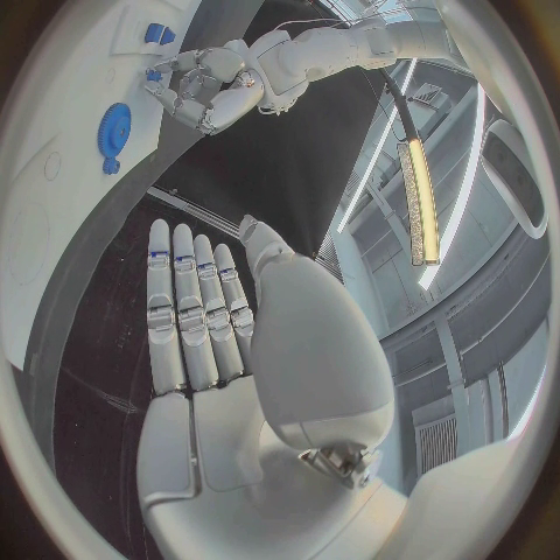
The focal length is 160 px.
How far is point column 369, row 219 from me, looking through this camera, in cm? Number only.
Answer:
256.7
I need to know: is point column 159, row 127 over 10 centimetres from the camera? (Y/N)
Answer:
Y
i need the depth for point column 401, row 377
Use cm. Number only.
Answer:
149.5
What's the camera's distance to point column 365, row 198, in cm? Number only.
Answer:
267.9
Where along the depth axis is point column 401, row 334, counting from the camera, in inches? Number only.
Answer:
60.0
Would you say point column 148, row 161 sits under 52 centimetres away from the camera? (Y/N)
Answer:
Y
